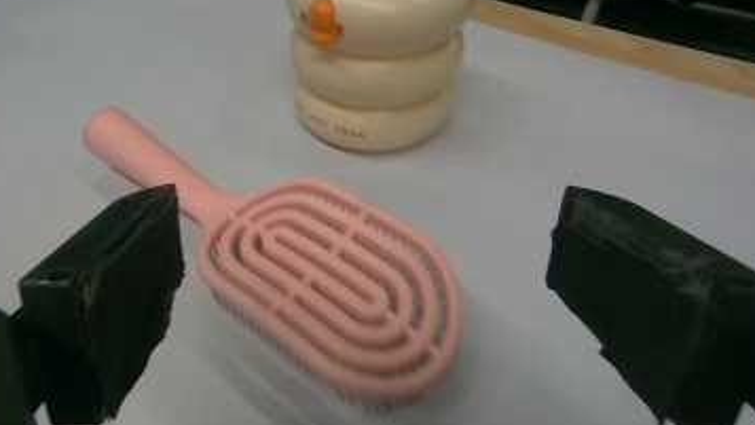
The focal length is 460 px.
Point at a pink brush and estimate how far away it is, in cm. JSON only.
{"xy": [330, 275], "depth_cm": 18.6}
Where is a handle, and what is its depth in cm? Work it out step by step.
Location: (119, 138)
Edge pixels: (138, 183), (166, 148)
Size in pixels = √((166 − 138)² + (183 − 148)²) = 45 px
Real size ≈ 2.3 cm
Depth = focal length × real size ÷ size in pixels = 460 × 2.3 ÷ 45 = 23.5 cm
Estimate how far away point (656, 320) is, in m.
0.07
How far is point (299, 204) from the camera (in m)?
0.21
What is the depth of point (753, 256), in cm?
22.1
